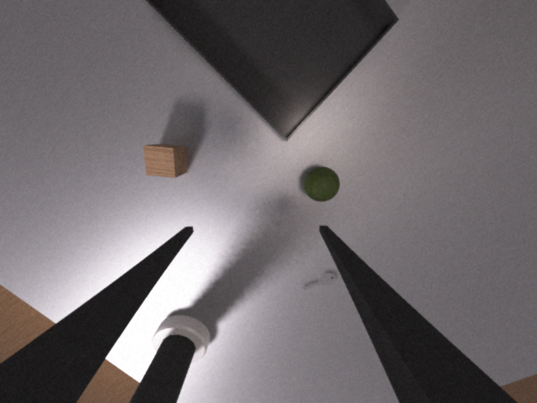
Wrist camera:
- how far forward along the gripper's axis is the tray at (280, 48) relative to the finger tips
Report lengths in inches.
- 4.1 in.
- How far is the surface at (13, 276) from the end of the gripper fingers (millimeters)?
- Around 430 mm to the surface at (13, 276).
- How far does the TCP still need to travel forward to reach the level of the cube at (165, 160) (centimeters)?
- Roughly 7.9 cm ahead of the tips.
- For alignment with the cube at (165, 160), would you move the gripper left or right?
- Left, judging by the image.
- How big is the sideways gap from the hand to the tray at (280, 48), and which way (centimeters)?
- I'd say 2.1 cm to the right.
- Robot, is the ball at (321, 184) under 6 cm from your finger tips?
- no
